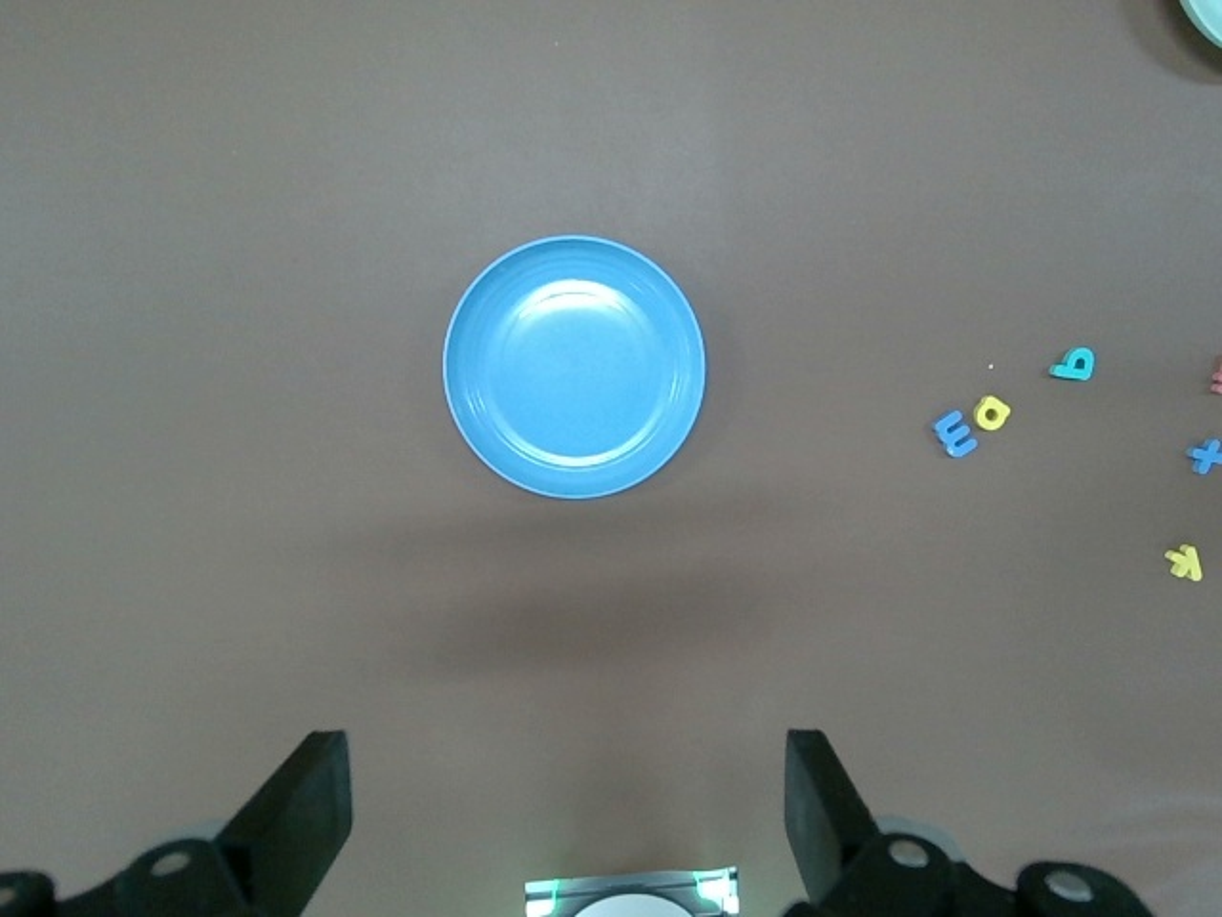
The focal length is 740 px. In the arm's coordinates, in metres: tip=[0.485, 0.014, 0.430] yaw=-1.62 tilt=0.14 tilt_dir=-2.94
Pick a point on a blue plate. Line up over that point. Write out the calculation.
Blue plate: at (575, 348)
Spot straight below the gripper: (585, 427)
Error right in the picture ~ -0.006 m
Error up in the picture ~ 0.061 m
Picture right, in the arm's axes = (cos(yaw), sin(yaw)) = (cos(-1.62), sin(-1.62)) = (-0.049, -0.999)
Picture up, in the arm's axes = (-sin(yaw), cos(yaw)) = (0.999, -0.049)
Move = error right * picture right + error up * picture up = -0.006 * (-0.049, -0.999) + 0.061 * (0.999, -0.049) = (0.061, 0.003) m
Goal = tip + move = (0.485, 0.014) + (0.061, 0.003) = (0.546, 0.017) m
Distance to move = sqrt(0.061**2 + 0.003**2) = 0.061 m
Lined up to begin with (within 0.02 m)? 0.061 >= 0.02, so no
